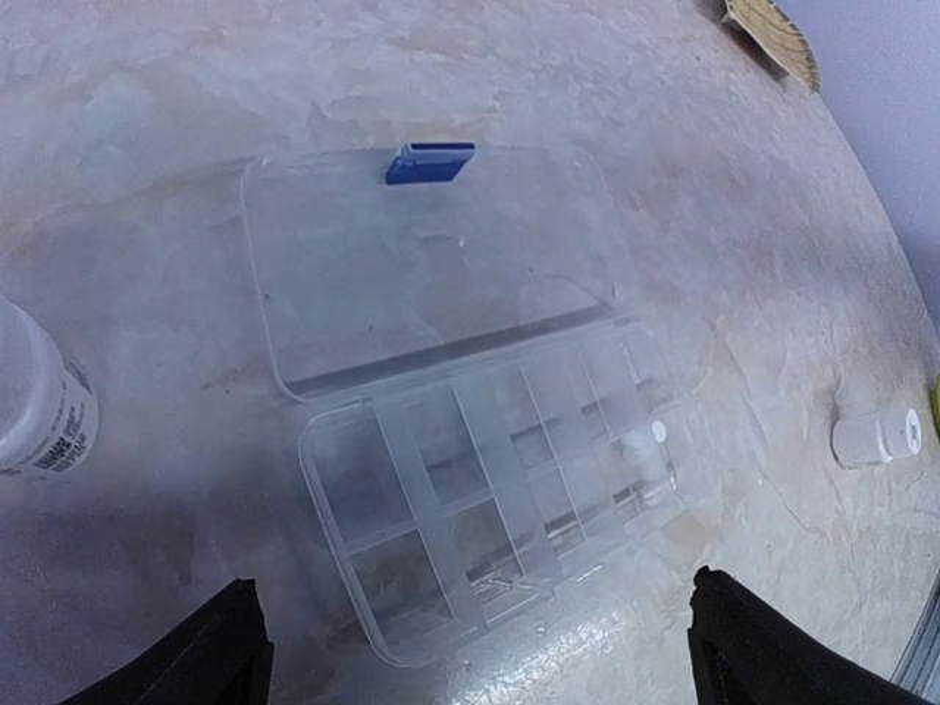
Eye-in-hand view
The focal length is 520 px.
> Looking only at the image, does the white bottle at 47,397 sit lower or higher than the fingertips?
Higher.
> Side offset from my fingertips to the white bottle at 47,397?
Left: 3.2 inches.
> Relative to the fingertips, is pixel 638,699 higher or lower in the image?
Lower.
